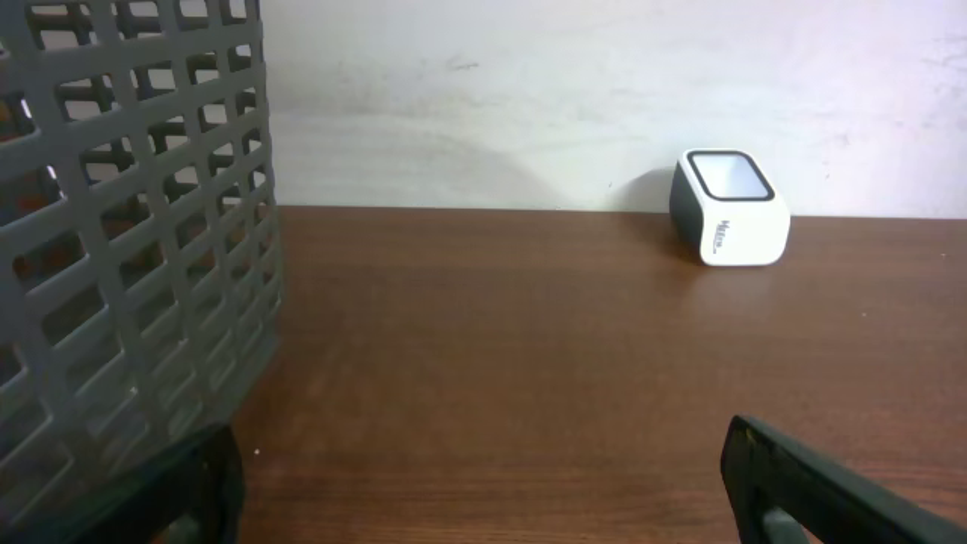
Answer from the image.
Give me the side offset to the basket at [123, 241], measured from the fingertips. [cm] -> 14.2 cm left, roughly.
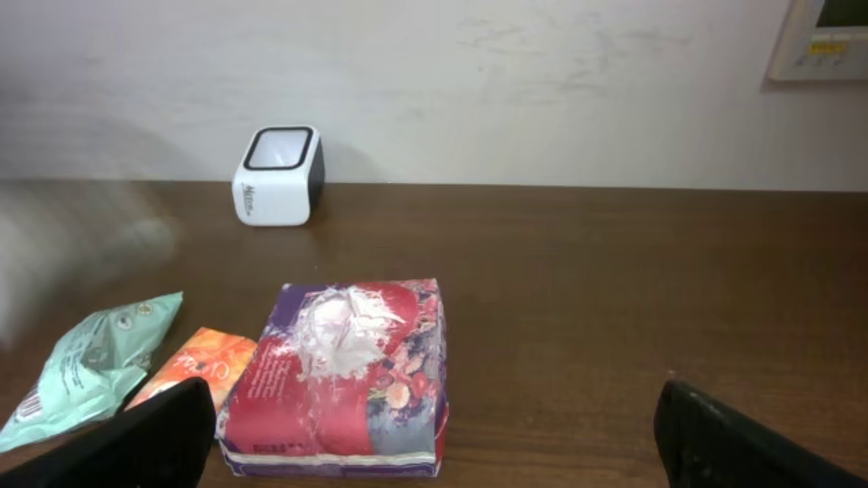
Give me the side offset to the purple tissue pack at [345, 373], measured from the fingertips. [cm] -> 4.8 cm left, roughly.
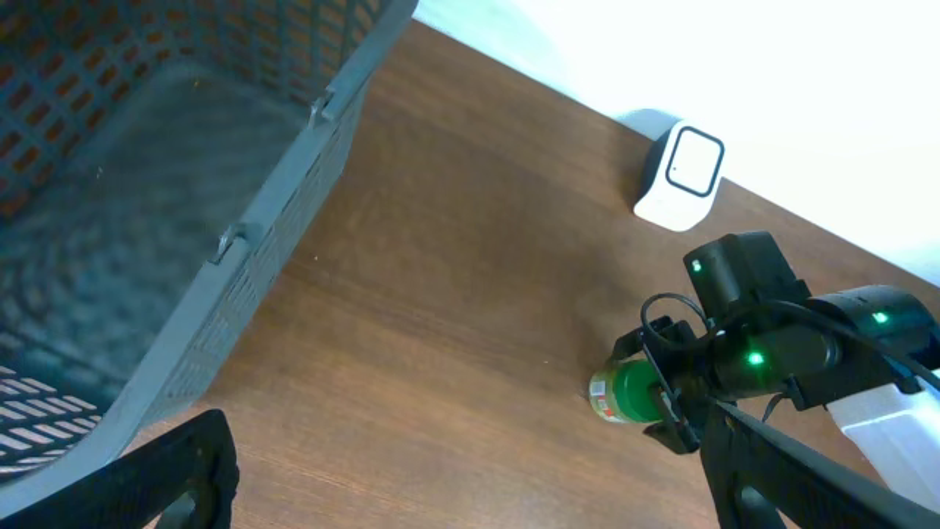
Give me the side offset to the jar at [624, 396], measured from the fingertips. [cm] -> 15.6 cm right, roughly.
